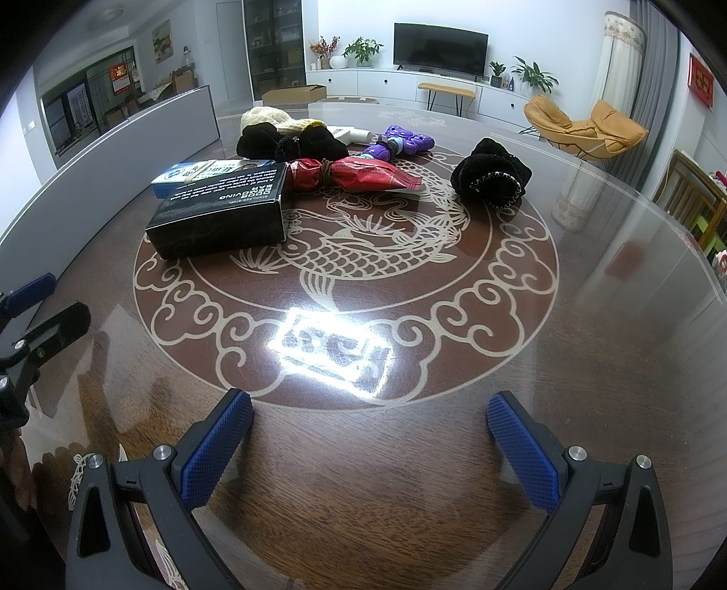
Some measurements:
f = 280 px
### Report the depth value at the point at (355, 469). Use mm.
108

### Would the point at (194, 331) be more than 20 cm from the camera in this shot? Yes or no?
No

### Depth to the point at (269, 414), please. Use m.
0.121

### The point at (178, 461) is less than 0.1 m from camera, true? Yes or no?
Yes

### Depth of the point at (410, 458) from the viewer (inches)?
4.3

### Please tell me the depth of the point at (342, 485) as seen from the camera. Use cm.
10.3

